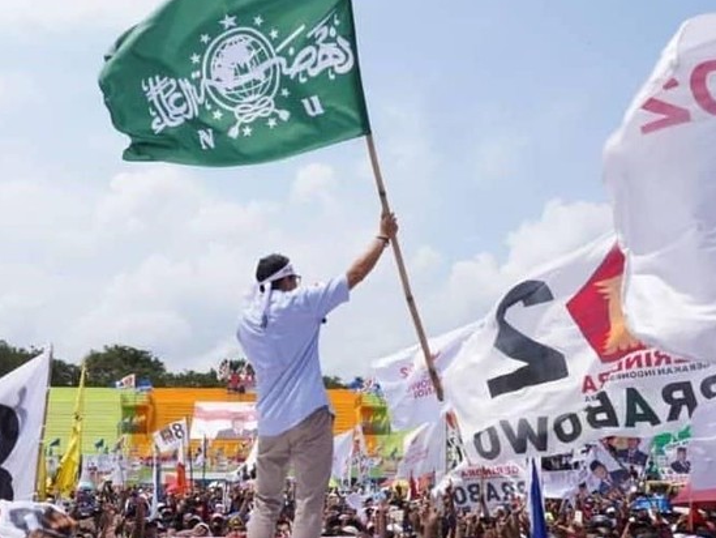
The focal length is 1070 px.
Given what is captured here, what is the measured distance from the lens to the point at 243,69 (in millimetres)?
5464

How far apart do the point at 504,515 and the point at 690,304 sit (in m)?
5.18

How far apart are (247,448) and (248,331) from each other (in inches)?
1276

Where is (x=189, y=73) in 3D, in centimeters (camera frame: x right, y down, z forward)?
(-86, -99, 542)

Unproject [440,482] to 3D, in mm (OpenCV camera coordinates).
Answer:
(1052, 2734, 13683)

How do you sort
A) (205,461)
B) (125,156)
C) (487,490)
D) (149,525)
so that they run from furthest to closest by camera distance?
(205,461), (149,525), (487,490), (125,156)

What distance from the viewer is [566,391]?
285 inches

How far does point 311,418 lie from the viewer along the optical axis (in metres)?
4.59

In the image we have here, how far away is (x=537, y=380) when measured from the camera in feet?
24.1

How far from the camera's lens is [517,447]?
23.1ft

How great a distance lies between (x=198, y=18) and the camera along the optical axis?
5569mm

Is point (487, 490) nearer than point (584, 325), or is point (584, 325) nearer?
point (584, 325)

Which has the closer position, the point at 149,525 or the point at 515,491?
the point at 515,491

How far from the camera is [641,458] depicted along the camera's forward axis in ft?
83.0

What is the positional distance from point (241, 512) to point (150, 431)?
1064 inches

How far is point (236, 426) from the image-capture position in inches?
1316

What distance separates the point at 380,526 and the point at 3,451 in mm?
6041

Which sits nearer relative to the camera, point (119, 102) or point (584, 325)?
point (119, 102)

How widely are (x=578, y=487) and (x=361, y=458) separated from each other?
399 inches

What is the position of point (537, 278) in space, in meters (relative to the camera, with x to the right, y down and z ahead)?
(1.28, 0.07, 7.58)

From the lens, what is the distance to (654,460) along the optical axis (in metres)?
27.8

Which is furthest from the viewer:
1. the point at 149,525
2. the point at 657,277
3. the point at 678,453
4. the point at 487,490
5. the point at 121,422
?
the point at 121,422

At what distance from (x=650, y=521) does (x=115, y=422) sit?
3958cm
